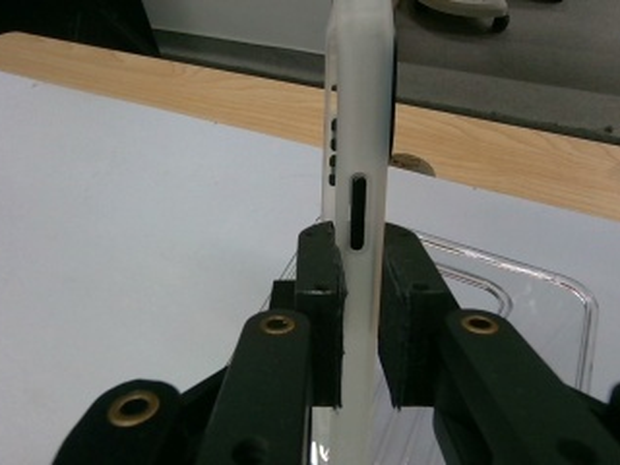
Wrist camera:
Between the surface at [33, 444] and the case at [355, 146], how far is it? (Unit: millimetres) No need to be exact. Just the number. 215
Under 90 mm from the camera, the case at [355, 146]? Yes.
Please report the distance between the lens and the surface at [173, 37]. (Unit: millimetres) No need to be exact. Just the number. 1601
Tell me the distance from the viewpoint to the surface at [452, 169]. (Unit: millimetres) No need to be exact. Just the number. 303
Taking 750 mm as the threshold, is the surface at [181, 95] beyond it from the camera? No.
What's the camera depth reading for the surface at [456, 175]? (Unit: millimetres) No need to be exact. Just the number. 298
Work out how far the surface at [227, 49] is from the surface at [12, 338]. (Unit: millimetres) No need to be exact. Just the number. 1526
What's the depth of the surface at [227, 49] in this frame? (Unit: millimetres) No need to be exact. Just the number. 1559
